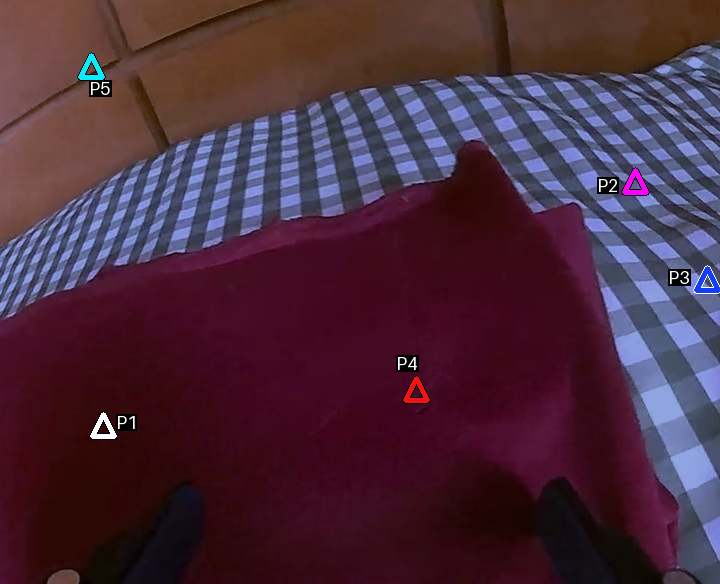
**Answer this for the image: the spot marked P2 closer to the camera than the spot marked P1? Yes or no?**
no

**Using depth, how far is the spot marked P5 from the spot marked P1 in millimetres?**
450

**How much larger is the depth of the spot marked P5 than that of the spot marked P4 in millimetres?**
277

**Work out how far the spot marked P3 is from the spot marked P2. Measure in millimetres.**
118

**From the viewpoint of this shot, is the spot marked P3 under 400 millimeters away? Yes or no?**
yes

